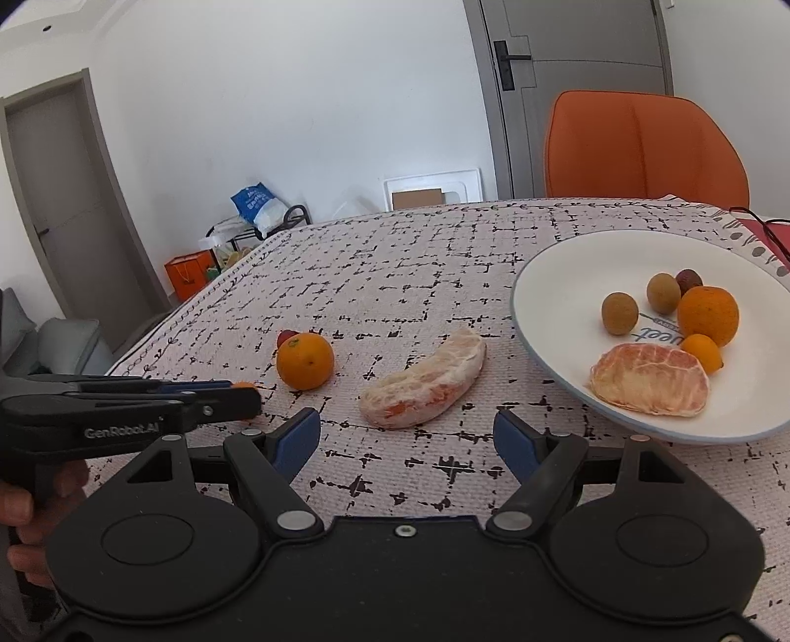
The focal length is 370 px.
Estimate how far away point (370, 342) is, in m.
0.264
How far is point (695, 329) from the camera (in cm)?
16.4
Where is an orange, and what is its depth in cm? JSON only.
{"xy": [305, 357], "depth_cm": 22.2}
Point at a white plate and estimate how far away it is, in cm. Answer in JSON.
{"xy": [561, 291], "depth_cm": 23.0}
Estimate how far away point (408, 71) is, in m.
1.359
